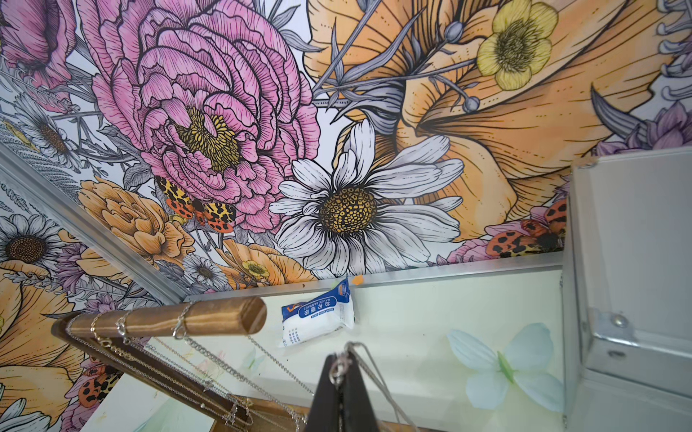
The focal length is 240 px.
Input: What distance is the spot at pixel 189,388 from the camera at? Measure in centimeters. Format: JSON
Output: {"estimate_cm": 29.0}
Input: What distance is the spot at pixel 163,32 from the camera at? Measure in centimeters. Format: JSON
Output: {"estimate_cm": 28.1}
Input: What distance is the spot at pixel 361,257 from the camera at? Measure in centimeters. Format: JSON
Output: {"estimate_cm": 44.4}
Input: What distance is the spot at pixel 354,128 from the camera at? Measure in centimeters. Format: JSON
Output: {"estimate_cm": 29.8}
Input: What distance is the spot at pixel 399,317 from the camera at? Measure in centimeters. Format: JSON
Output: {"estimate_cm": 35.7}
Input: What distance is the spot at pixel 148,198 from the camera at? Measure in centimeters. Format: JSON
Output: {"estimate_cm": 48.5}
